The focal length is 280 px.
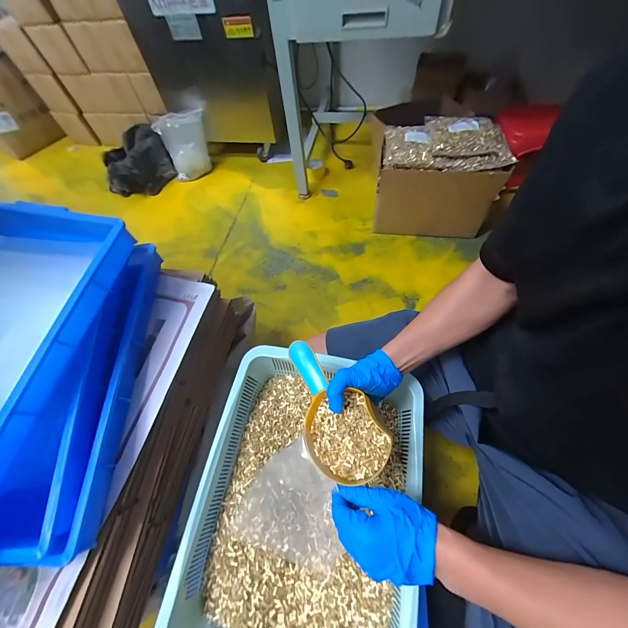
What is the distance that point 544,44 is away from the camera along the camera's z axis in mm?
1203

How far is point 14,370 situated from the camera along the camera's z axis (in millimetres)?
342

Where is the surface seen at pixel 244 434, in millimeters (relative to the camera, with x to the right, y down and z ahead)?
(-125, 218, 507)

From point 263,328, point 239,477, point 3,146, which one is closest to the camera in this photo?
point 239,477

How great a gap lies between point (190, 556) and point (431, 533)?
0.34 meters

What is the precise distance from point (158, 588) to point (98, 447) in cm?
27.9

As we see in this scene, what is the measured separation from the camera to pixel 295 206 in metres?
1.15

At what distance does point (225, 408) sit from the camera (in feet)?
1.61

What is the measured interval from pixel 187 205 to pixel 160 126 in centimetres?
34.1

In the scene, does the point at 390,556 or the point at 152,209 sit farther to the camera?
the point at 152,209

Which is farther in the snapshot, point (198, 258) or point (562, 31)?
point (562, 31)

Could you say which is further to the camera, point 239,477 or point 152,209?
point 152,209

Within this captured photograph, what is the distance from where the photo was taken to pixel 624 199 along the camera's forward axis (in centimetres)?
19.9

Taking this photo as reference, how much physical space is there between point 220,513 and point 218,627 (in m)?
0.13

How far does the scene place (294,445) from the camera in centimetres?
50.6

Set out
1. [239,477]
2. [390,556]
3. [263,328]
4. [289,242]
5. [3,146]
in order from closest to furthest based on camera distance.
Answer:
[390,556] < [239,477] < [263,328] < [289,242] < [3,146]

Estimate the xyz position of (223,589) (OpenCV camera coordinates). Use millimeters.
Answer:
(-131, 399, 407)

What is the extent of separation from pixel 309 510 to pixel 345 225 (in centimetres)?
88.8

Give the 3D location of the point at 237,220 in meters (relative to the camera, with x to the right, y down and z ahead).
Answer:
(-0.310, -0.380, 1.139)

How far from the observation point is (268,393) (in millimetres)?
545

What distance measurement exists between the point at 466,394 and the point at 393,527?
202 mm

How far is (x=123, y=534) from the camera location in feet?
1.20

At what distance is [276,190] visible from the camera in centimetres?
126.3
